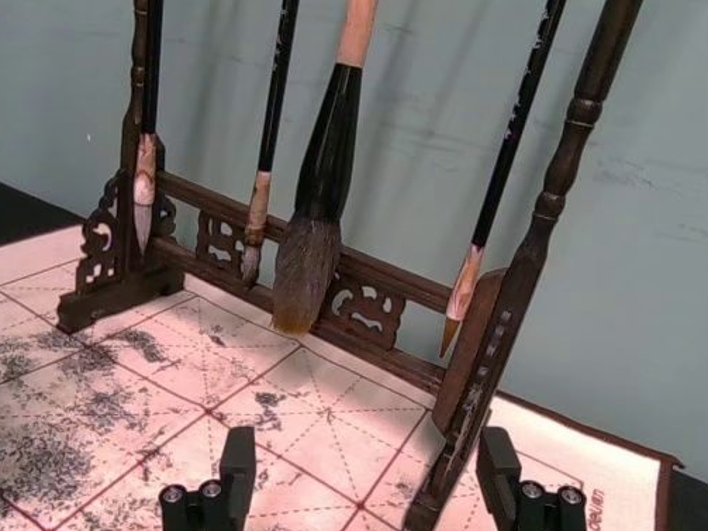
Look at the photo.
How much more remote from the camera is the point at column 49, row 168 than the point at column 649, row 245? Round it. 0.19m.
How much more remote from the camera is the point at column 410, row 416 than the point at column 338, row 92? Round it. 0.09m.
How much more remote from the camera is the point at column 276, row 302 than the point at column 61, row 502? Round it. 0.05m.
